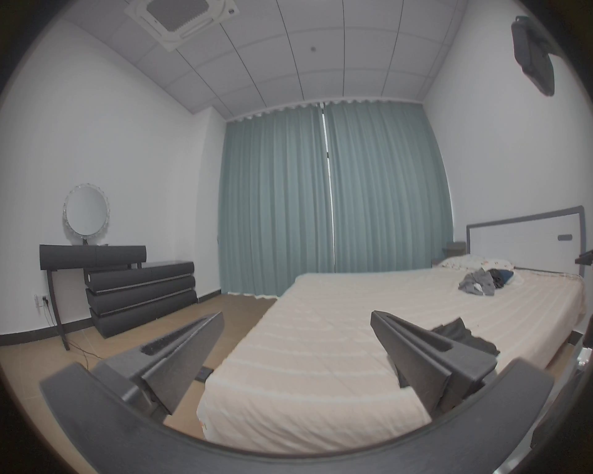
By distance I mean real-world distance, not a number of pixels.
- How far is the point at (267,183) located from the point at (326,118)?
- About 1.32 m.
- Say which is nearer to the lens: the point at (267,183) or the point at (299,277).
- The point at (299,277).
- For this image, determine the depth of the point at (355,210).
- About 1.88 m.
